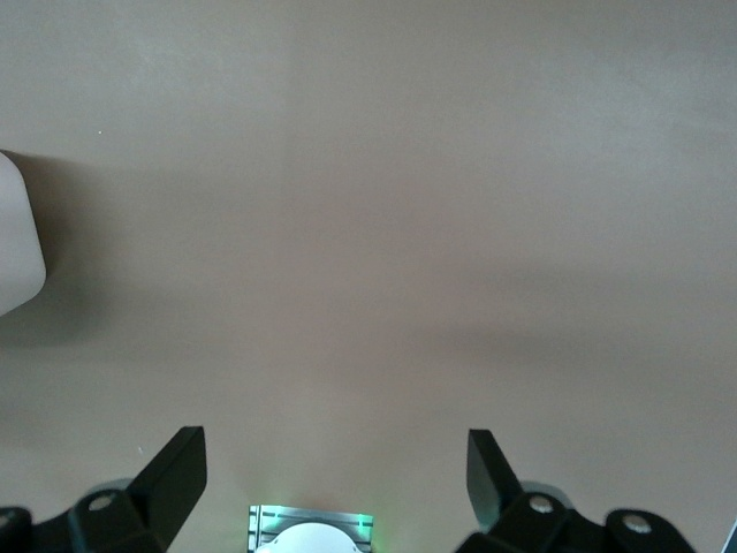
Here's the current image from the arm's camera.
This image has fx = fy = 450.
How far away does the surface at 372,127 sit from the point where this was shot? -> Maybe 53.4 cm.
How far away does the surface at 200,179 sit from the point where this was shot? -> Maybe 55.1 cm.
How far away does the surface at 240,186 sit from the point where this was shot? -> Maybe 55.3 cm.
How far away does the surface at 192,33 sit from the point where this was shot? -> Maybe 50.4 cm.
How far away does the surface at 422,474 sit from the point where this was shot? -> Maybe 67.6 cm.
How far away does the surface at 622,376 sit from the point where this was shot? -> Maybe 63.0 cm.
